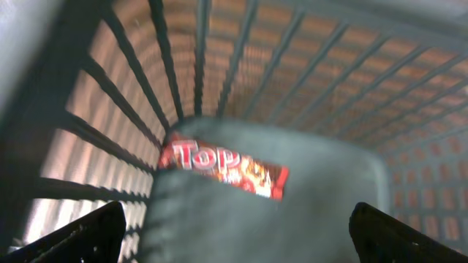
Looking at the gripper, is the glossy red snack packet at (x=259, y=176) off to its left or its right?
right

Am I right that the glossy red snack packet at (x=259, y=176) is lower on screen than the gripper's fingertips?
no

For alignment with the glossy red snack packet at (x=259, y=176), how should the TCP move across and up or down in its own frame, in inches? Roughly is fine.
1 inch to the right; 5 inches down

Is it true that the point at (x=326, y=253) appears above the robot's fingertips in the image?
no

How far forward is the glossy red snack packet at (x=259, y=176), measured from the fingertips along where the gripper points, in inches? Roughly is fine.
8 inches

